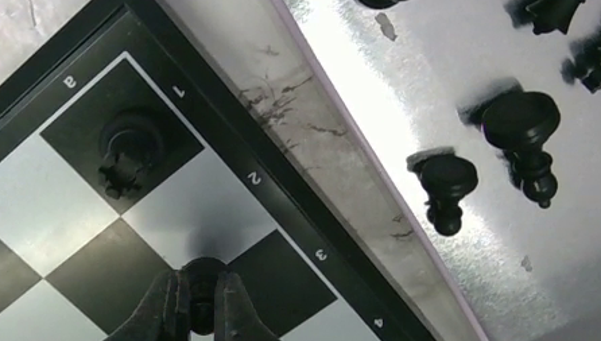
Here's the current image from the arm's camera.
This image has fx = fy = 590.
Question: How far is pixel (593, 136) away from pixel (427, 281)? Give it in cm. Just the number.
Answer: 6.7

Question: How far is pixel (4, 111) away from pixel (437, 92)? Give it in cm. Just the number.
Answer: 12.0

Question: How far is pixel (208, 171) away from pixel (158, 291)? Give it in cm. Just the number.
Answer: 4.7

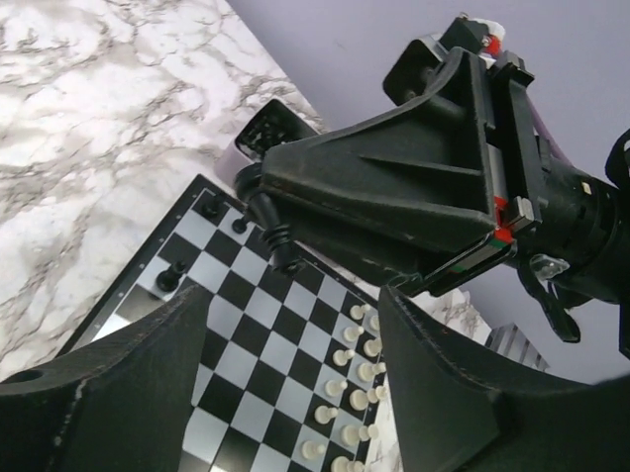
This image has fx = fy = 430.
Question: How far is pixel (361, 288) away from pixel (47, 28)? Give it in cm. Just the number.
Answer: 44.2

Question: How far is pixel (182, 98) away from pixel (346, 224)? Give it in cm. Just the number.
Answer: 40.7

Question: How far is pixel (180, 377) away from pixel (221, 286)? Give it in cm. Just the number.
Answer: 29.0

